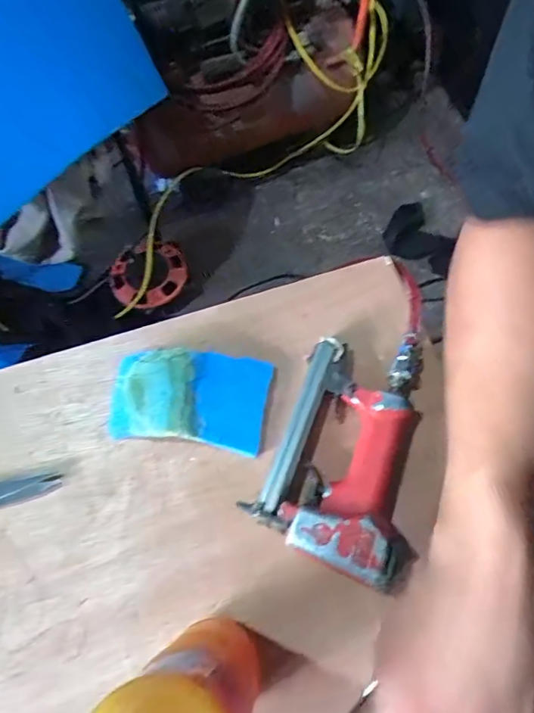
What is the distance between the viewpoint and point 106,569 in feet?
1.48

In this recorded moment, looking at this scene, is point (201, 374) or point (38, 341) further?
point (38, 341)

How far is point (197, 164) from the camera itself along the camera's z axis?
1349mm

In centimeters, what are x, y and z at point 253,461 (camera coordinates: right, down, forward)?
(-1.4, 10.2, 47.8)

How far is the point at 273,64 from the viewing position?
1168 mm

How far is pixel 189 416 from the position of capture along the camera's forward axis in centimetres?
47.5

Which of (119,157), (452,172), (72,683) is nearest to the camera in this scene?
(72,683)

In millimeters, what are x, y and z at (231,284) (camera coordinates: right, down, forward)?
(-98, -198, 1356)

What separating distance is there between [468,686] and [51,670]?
1.204ft

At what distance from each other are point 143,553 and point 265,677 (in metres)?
0.15

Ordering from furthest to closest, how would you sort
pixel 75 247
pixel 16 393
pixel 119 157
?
pixel 119 157 → pixel 75 247 → pixel 16 393

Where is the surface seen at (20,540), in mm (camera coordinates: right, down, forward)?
(-237, 177, 468)

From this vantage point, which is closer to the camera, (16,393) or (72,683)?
(72,683)

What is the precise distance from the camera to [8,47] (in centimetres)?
69.9

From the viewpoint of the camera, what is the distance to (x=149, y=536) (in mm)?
461

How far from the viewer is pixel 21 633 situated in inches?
17.17

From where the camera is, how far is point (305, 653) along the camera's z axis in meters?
0.42

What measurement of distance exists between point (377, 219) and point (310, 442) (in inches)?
42.75

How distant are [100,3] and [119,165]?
55.9 centimetres

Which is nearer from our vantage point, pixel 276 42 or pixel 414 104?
pixel 276 42

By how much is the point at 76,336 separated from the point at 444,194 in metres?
1.11

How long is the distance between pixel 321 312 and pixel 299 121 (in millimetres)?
1057

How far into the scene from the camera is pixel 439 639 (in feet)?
0.77
